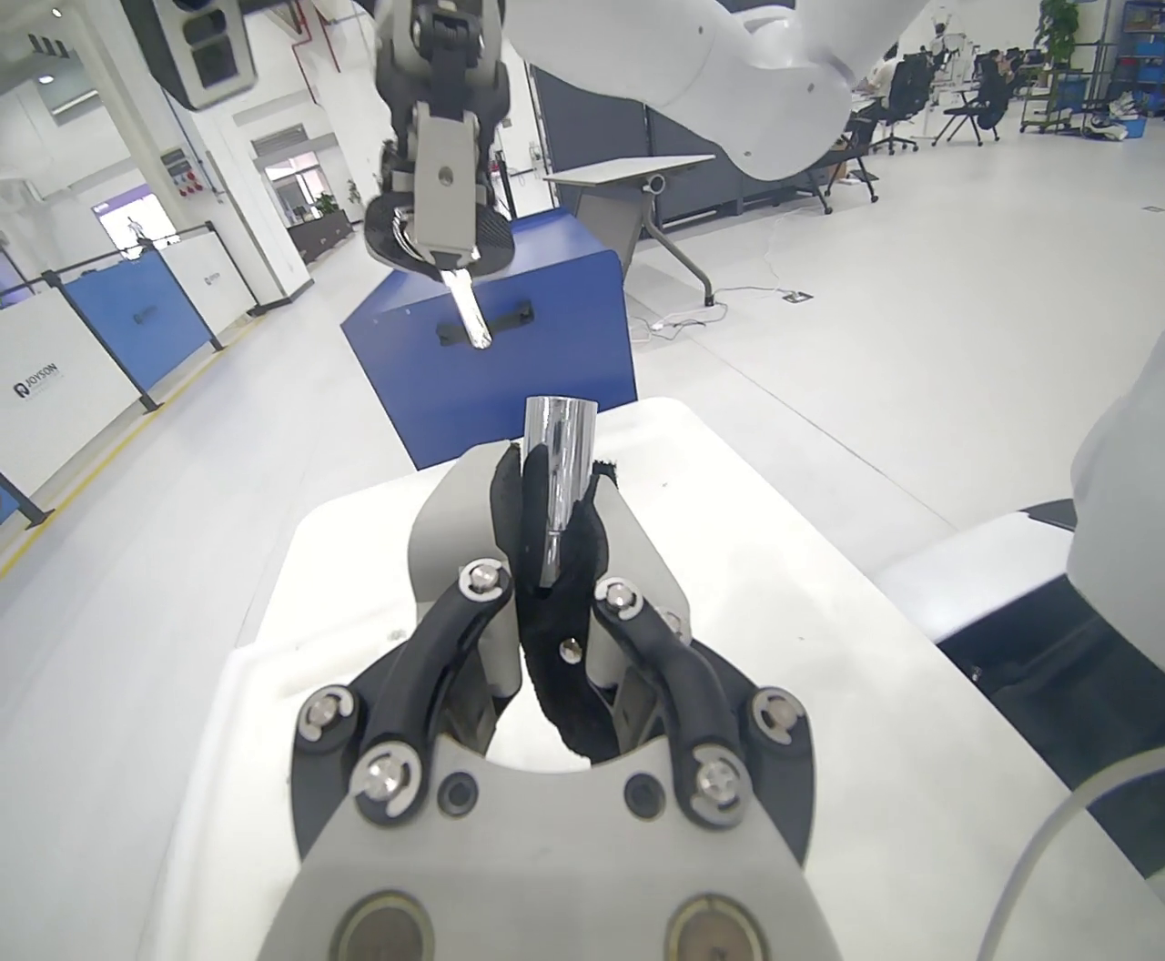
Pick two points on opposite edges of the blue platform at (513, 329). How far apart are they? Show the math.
True size ≈ 40.4 cm
Opposite edges: (367, 376), (622, 295)
Apparent size = √((622 − 367)² + (376 − 295)²) = 268 px
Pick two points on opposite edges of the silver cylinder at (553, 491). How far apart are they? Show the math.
True size ≈ 5.1 cm
Opposite edges: (545, 586), (562, 397)
Apparent size = √((562 − 545)² + (586 − 397)²) = 190 px
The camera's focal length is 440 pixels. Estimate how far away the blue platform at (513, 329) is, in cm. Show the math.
Distance from the camera = focal length × true size ÷ apparent size = 440 × 40.4 ÷ 268 = 66.3 cm
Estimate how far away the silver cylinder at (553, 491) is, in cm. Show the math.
Distance from the camera = focal length × true size ÷ apparent size = 440 × 5.1 ÷ 190 = 11.8 cm
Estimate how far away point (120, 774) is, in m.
1.03
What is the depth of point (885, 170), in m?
4.07
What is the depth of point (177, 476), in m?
2.30
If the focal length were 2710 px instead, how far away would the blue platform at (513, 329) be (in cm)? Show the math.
Distance from the camera = focal length × true size ÷ apparent size = 2710 × 40.4 ÷ 268 = 408.5 cm
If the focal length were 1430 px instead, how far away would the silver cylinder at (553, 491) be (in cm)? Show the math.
Distance from the camera = focal length × true size ÷ apparent size = 1430 × 5.1 ÷ 190 = 38.4 cm
